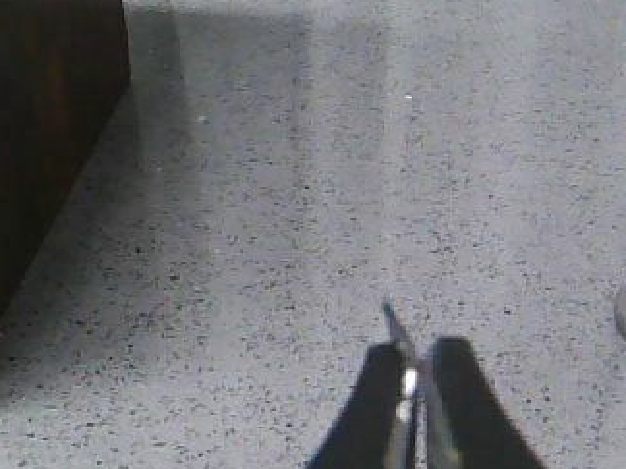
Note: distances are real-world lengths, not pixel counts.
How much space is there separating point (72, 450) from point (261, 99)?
9.68 inches

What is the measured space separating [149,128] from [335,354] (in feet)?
0.63

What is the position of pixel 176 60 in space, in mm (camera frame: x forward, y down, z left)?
(577, -105, 82)

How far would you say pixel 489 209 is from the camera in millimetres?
462

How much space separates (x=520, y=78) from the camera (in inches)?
22.09

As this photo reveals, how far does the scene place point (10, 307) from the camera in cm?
41.2

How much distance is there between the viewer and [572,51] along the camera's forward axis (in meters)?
0.59

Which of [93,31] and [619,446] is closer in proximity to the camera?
[619,446]

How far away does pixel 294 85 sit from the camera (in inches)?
21.80

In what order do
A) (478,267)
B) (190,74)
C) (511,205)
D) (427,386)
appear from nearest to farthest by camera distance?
(427,386), (478,267), (511,205), (190,74)

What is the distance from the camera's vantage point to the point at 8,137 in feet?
1.29

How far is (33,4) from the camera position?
404mm

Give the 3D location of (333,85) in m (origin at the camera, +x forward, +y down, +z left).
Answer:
(0.554, -0.088, -0.012)

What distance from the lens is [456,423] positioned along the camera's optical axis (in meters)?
0.09

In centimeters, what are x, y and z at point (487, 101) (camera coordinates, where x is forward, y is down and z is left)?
(54.0, -7.7, -10.1)

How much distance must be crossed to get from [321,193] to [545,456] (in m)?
0.18

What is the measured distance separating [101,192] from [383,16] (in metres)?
0.24

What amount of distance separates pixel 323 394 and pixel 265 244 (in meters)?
0.09

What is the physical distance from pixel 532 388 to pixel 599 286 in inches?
2.80

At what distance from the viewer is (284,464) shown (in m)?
0.35

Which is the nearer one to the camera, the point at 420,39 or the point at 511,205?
the point at 511,205

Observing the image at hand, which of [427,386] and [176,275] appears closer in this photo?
[427,386]

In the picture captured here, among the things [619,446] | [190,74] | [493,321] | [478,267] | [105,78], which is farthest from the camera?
[190,74]
